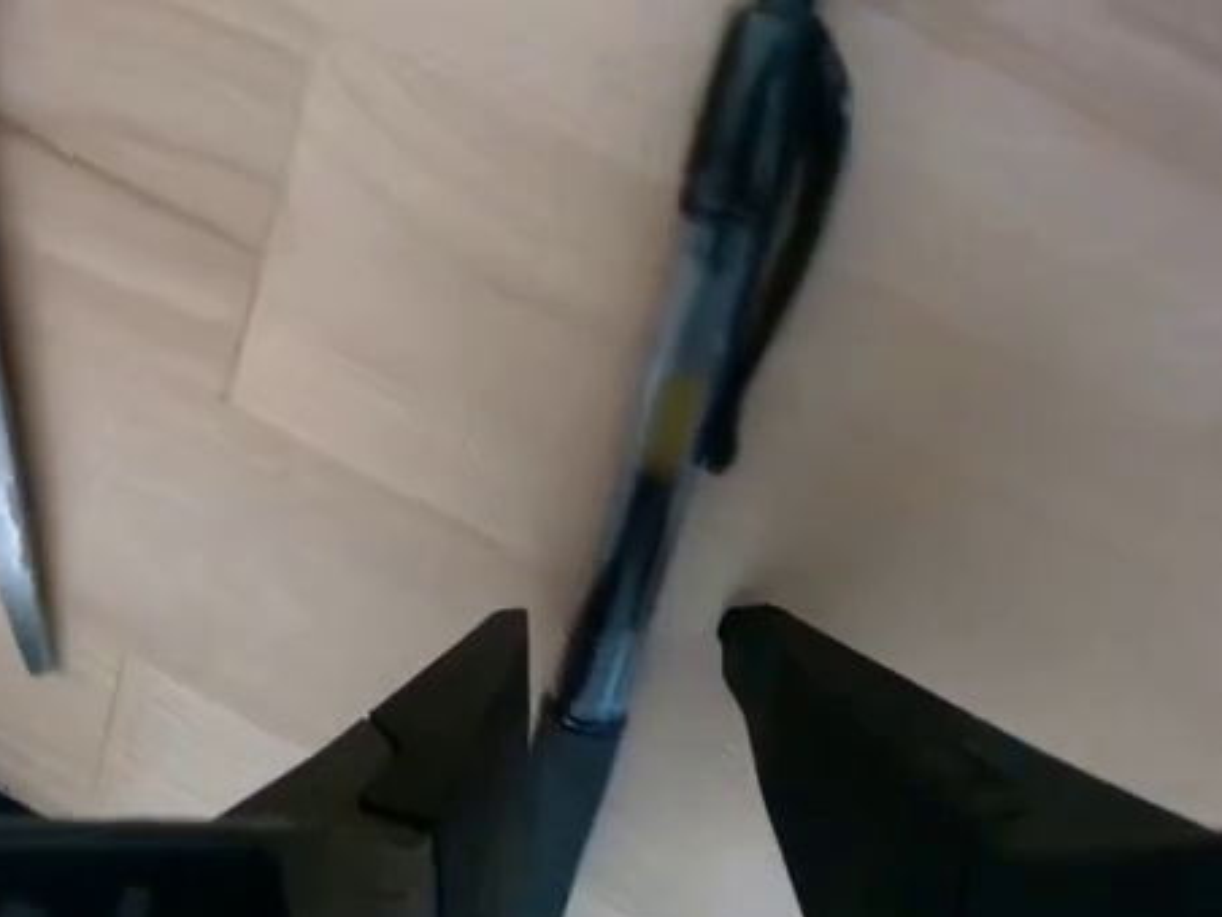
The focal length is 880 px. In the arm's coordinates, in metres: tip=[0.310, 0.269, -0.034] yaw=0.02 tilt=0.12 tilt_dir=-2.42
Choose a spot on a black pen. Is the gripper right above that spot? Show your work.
Black pen: at (769, 152)
Going straight down, the gripper lands at: (637, 639)
Offset right in the picture ≈ 0.010 m
Offset up in the picture ≈ 0.057 m
Picture right, in the arm's axes = (cos(yaw), sin(yaw)) = (cos(0.02), sin(0.02)) = (1.000, 0.020)
Picture up, in the arm's axes = (-sin(yaw), cos(yaw)) = (-0.020, 1.000)
Move = offset right × picture right + offset up × picture up = 0.010 × (1.000, 0.020) + 0.057 × (-0.020, 1.000) = (0.009, 0.057) m
Goal = tip + move = (0.310, 0.269) + (0.009, 0.057) = (0.319, 0.326) m
Distance to move = √(0.009² + 0.057²) = 0.058 m
Lined up (within 0.02 m)? 0.058 ≥ 0.02, so no
